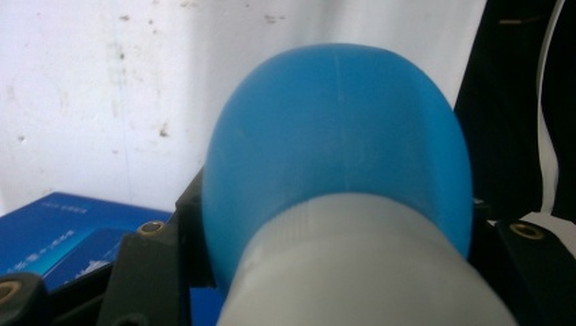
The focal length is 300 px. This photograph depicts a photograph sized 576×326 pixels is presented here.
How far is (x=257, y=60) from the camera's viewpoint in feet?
0.824

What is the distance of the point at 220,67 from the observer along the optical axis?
256 mm

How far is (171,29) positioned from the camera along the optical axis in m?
0.249

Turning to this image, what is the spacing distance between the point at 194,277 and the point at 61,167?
302mm

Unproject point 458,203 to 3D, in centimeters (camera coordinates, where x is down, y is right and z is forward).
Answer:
(1.1, 4.6, 8.0)

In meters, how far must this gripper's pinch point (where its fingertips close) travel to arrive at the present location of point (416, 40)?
0.185

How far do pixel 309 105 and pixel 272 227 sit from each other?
3.4 centimetres

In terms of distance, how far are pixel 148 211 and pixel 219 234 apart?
260mm

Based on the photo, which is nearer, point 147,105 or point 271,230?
point 271,230

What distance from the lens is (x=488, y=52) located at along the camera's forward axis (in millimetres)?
325

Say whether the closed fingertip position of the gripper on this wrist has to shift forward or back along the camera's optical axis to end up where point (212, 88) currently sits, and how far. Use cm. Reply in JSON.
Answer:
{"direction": "forward", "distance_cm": 15.0}

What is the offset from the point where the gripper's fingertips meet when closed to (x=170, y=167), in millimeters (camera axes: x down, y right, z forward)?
(-3, -128, 182)

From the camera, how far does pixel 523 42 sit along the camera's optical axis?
1.009 ft

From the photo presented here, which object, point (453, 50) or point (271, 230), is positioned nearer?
point (271, 230)

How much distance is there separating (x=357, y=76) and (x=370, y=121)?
14mm

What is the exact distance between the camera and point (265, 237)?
66 mm

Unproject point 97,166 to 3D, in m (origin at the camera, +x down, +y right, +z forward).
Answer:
(0.003, -0.198, 0.303)

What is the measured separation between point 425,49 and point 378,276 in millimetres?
235

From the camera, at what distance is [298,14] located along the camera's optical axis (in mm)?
236

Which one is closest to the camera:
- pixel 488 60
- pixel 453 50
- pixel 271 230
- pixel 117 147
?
pixel 271 230

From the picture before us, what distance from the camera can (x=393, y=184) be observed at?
0.076 metres

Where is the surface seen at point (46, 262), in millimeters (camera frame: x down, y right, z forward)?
(75, -181, 220)

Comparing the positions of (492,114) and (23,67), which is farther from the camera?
(492,114)

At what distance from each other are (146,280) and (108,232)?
0.240 m

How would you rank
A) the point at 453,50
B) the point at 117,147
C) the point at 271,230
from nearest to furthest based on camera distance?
the point at 271,230 < the point at 453,50 < the point at 117,147

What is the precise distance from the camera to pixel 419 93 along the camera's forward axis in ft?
0.274

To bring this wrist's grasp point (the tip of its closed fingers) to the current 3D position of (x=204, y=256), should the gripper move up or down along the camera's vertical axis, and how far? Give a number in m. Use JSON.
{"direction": "down", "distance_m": 0.022}
